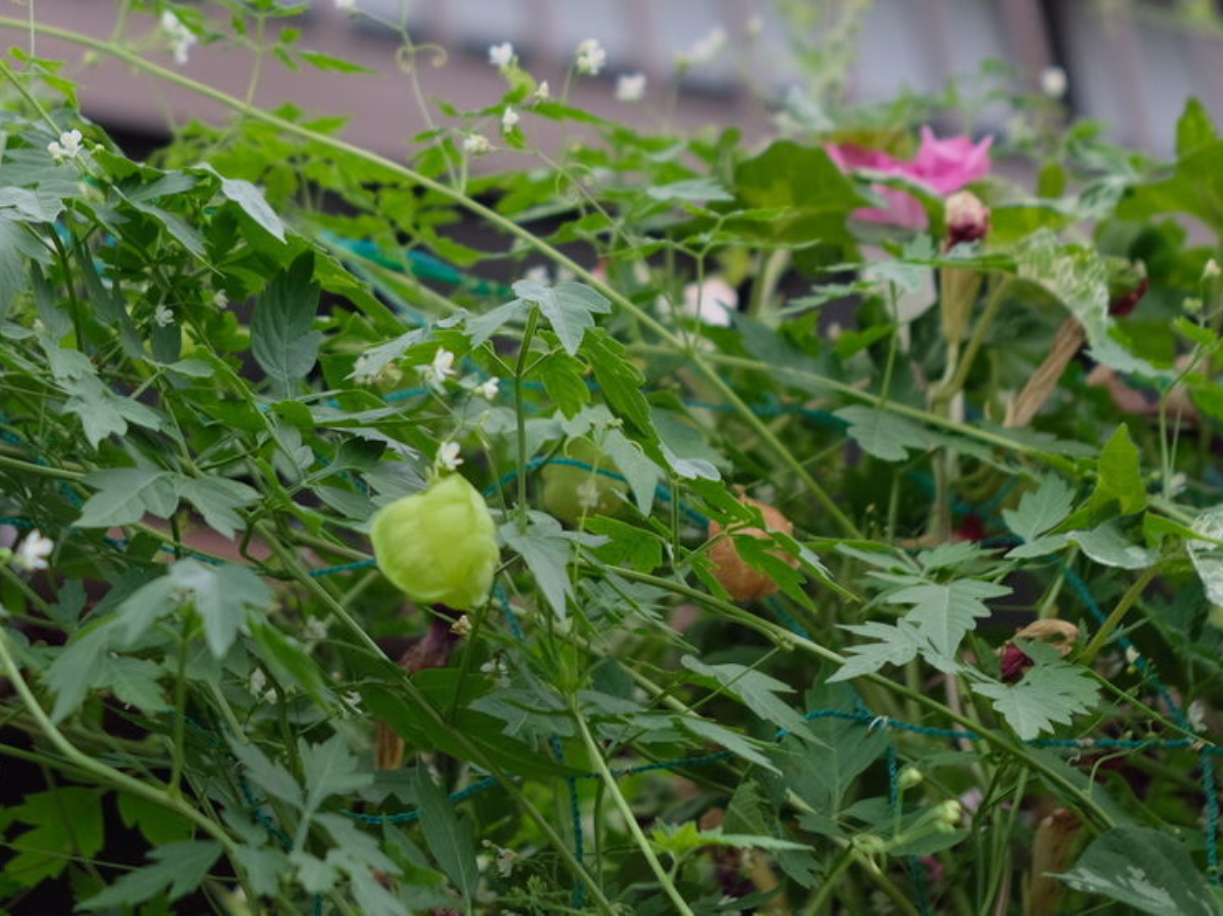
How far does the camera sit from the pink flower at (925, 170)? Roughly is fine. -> I'd estimate 1.06 metres.
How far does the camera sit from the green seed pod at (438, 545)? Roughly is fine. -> I'd estimate 0.79 metres.
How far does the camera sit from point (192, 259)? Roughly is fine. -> I'd estimate 0.90 metres.
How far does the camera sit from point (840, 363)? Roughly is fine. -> I'd estimate 1.02 metres.
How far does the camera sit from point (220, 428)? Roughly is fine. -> I'd estimate 0.88 metres.
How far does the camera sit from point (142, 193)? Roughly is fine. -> I'd estimate 0.87 metres.
